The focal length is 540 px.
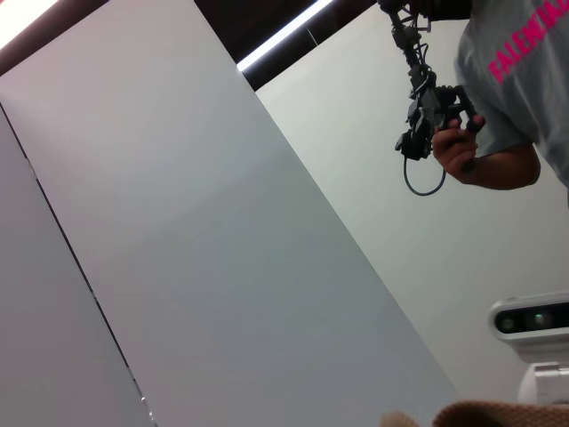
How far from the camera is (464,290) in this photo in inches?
57.35

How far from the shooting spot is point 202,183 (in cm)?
87.7

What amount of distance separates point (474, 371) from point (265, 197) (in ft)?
2.910

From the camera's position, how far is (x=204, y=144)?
88.8 cm

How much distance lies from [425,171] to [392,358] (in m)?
0.885

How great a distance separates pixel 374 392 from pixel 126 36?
2.364ft

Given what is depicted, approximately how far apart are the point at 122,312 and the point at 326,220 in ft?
1.173

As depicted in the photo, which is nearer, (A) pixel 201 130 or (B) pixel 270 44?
(A) pixel 201 130

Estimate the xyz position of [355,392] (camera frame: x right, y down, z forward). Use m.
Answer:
(0.109, 0.251, 0.774)

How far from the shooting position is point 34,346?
0.703 m

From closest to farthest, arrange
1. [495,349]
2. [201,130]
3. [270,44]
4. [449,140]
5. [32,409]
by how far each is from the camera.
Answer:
[32,409], [449,140], [201,130], [495,349], [270,44]

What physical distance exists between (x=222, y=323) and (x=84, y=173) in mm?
355

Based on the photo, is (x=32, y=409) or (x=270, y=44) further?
(x=270, y=44)

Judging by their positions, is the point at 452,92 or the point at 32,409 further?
the point at 452,92

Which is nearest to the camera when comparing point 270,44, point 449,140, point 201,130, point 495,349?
point 449,140

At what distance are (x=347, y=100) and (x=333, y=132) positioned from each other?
4.30 inches

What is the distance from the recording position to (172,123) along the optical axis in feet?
2.982

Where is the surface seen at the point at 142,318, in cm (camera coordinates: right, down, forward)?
(-21.5, 16.2, 86.0)

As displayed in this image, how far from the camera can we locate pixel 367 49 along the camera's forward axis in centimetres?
166.5

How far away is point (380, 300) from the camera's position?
31.11 inches

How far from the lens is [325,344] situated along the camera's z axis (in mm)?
793

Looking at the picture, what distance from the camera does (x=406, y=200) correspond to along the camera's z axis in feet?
5.067

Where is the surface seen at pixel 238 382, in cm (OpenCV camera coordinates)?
(-5.9, 24.8, 80.8)
